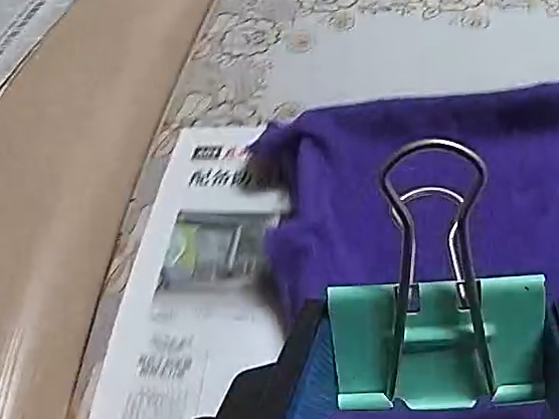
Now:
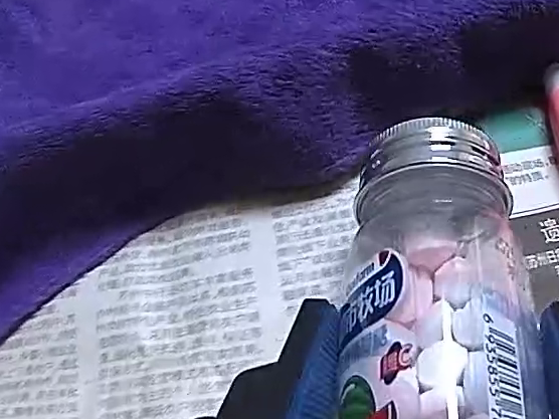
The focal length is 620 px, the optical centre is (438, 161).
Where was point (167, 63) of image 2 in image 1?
hidden
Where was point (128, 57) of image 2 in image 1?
hidden
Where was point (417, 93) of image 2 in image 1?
out of view
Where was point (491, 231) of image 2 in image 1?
out of view
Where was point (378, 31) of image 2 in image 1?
out of view
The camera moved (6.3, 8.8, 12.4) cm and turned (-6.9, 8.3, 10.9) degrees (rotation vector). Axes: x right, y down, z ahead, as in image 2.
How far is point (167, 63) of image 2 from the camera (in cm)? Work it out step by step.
Same point in image 1: hidden, so can't triangulate
Depth ≈ 18.5 cm
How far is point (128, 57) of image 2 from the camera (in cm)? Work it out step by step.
Same point in image 1: hidden, so can't triangulate
Depth ≈ 18.7 cm
